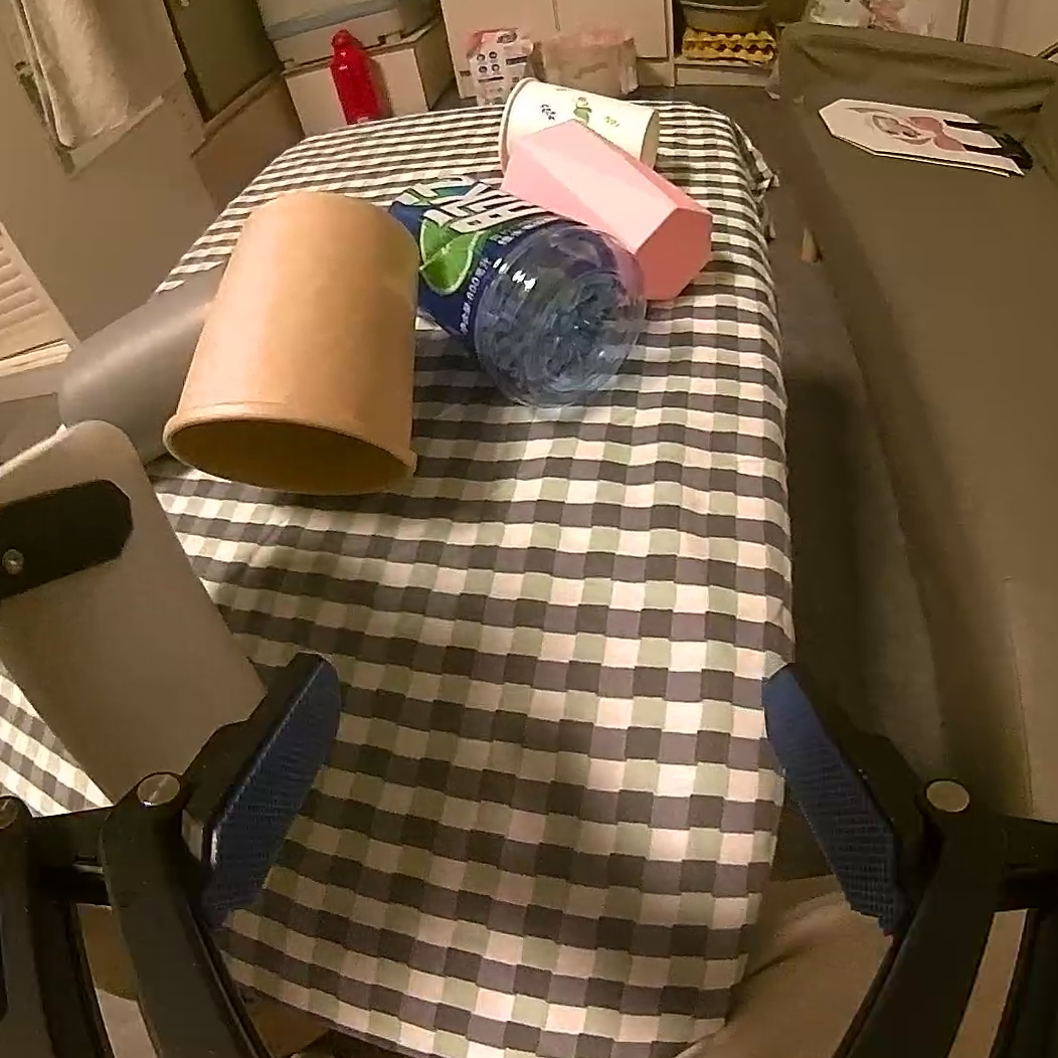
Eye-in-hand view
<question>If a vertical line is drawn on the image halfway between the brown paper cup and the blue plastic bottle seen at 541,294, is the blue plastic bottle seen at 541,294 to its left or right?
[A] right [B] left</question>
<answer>A</answer>
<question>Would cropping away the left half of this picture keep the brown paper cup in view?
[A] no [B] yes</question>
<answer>A</answer>
